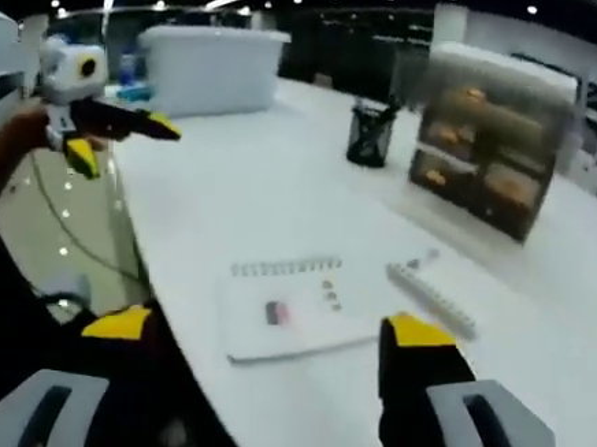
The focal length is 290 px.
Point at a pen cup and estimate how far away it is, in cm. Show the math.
Position in the image: (366, 136)
Edge pixels: (352, 123), (391, 134)
Size in the image = √((391 - 352)² + (134 - 123)²) = 41 px
True size ≈ 7.3 cm
Distance = focal length · true size / size in the image = 290 · 7.3 / 41 = 51.6 cm
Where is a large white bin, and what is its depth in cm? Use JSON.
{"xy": [211, 67], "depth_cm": 72.0}
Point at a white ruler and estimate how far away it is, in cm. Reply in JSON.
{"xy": [432, 297], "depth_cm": 21.0}
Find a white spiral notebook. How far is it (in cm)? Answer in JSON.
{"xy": [288, 308], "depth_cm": 20.1}
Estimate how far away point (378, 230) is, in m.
0.32
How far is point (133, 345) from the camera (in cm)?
7.4
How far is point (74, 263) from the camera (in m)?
1.37
